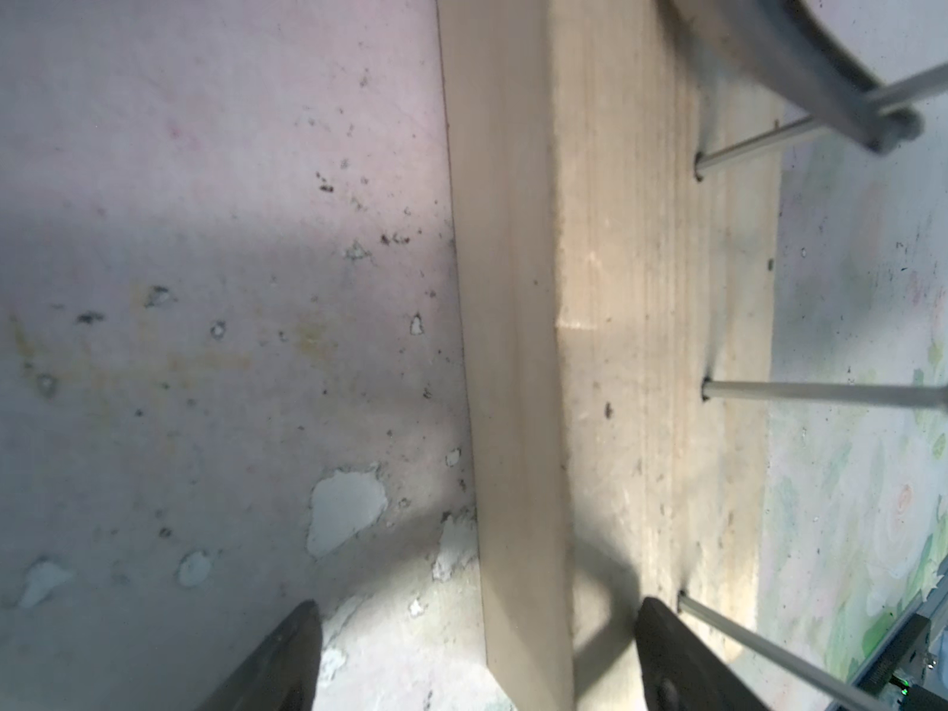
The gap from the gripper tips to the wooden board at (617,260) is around 0.080 m.
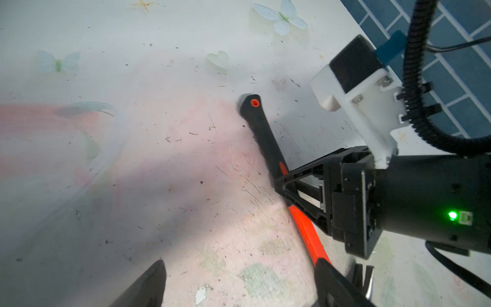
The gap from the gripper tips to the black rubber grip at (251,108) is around 0.180 m.
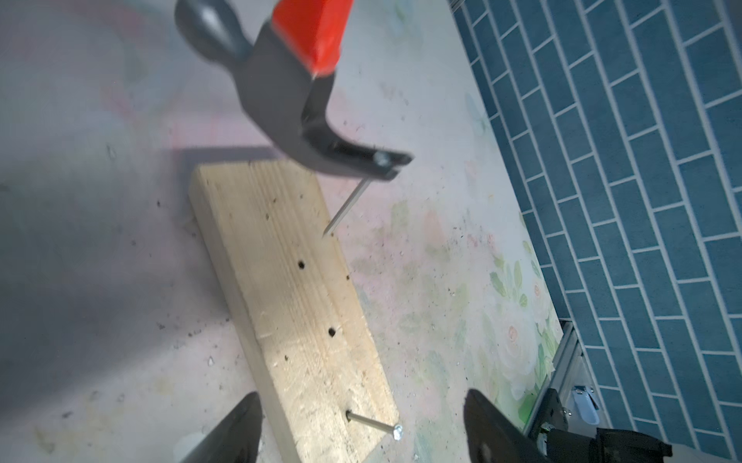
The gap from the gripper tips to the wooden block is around 0.124 m.
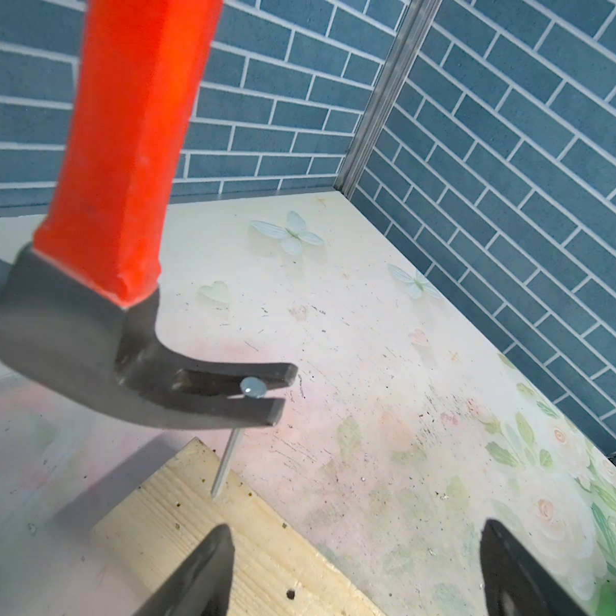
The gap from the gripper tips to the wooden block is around 0.186 m.
